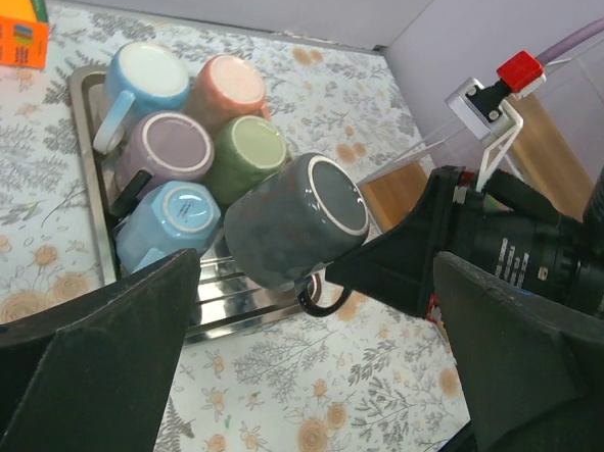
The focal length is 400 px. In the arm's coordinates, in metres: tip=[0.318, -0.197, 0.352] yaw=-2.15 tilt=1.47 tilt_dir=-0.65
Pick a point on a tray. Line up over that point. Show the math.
Tray: pixel (232, 304)
Spot straight below the gripper: (118, 379)
Offset right in the picture ≈ 0.102 m
Offset up in the picture ≈ 0.093 m
Picture right, in the arm's axes = (cos(yaw), sin(yaw)) = (cos(-2.15), sin(-2.15)) = (-0.547, -0.837)
Picture up, in the arm's axes = (-sin(yaw), cos(yaw)) = (0.837, -0.547)
Move = offset right * picture right + offset up * picture up = 0.102 * (-0.547, -0.837) + 0.093 * (0.837, -0.547) = (0.022, -0.136) m
New position = tip + move = (0.318, -0.197) + (0.022, -0.136) = (0.340, -0.333) m
Distance to move = sqrt(0.022^2 + (-0.136)^2) = 0.138 m
Lined up already (within 0.02 m)? 0.138 >= 0.02, so no
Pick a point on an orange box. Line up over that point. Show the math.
Orange box: pixel (24, 12)
Spot straight below the gripper: (118, 379)
Offset right in the picture ≈ -0.187 m
Offset up in the picture ≈ 0.306 m
Picture right, in the arm's axes = (cos(yaw), sin(yaw)) = (cos(-2.15), sin(-2.15)) = (-0.547, -0.837)
Picture up, in the arm's axes = (-sin(yaw), cos(yaw)) = (0.837, -0.547)
Move = offset right * picture right + offset up * picture up = -0.187 * (-0.547, -0.837) + 0.306 * (0.837, -0.547) = (0.358, -0.011) m
New position = tip + move = (0.318, -0.197) + (0.358, -0.011) = (0.676, -0.208) m
Distance to move = sqrt(0.358^2 + (-0.011)^2) = 0.358 m
Lined up already (within 0.02 m)? 0.358 >= 0.02, so no
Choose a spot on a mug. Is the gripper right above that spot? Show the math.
Mug: pixel (146, 80)
Spot straight below the gripper: (118, 379)
Offset right in the picture ≈ -0.066 m (measured in the arm's xy plane; from this camera angle, the point appears right of the landing spot)
Offset up in the picture ≈ 0.272 m
Picture right, in the arm's axes = (cos(yaw), sin(yaw)) = (cos(-2.15), sin(-2.15)) = (-0.547, -0.837)
Picture up, in the arm's axes = (-sin(yaw), cos(yaw)) = (0.837, -0.547)
Move = offset right * picture right + offset up * picture up = -0.066 * (-0.547, -0.837) + 0.272 * (0.837, -0.547) = (0.264, -0.094) m
New position = tip + move = (0.318, -0.197) + (0.264, -0.094) = (0.582, -0.291) m
Distance to move = sqrt(0.264^2 + (-0.094)^2) = 0.280 m
Lined up (within 0.02 m)? 0.280 >= 0.02, so no
